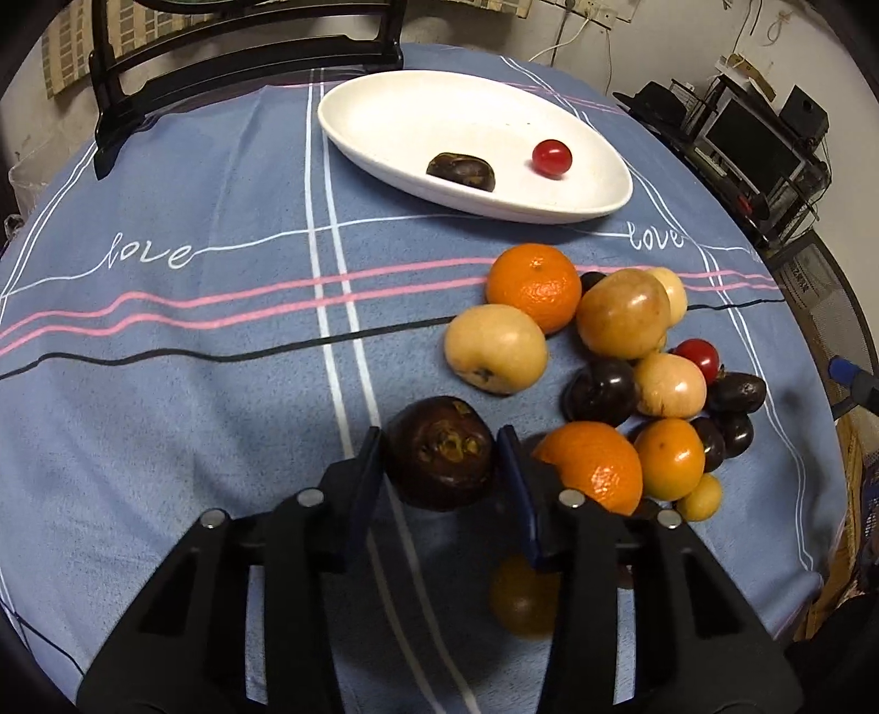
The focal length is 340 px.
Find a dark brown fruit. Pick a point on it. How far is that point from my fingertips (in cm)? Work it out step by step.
Where the fingertips would meet: at (438, 436), depth ≈ 13.1 cm
Dark brown fruit: at (439, 452), depth ≈ 10.5 cm
Forward = object depth − fingertip depth = 10.5 − 13.1 = -2.6 cm
Right of the fingertips ≈ 0.0 cm
Down from the fingertips ≈ -0.1 cm
Distance = √(forward² + right² + down²) = √((-2.6)² + 0.0² + (-0.1)²) = 2.6 cm
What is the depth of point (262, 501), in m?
0.104
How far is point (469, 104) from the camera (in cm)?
27.7
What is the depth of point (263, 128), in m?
0.215
